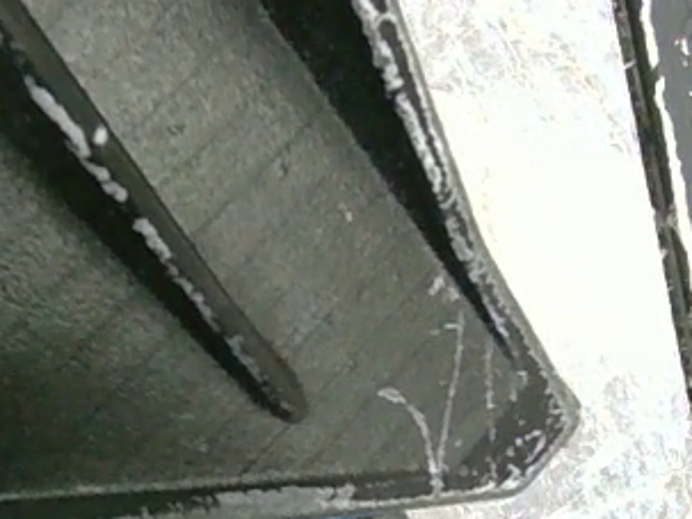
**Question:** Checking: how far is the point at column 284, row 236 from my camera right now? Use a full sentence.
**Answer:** From where the picture was taken, the point at column 284, row 236 is about 3.3 in away.

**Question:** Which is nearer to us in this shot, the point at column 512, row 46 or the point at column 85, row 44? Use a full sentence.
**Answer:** Between the point at column 512, row 46 and the point at column 85, row 44, the one closer to the camera is the point at column 85, row 44.

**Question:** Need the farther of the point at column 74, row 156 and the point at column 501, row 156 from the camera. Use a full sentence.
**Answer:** Depth comparison of the point at column 74, row 156 and the point at column 501, row 156: the farther is the point at column 501, row 156.

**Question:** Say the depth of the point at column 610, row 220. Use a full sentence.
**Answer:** Judging by eye, the point at column 610, row 220 is 11.4 in from the camera.

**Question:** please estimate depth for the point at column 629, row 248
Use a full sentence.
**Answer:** Judging by eye, the point at column 629, row 248 is 11.5 in from the camera.

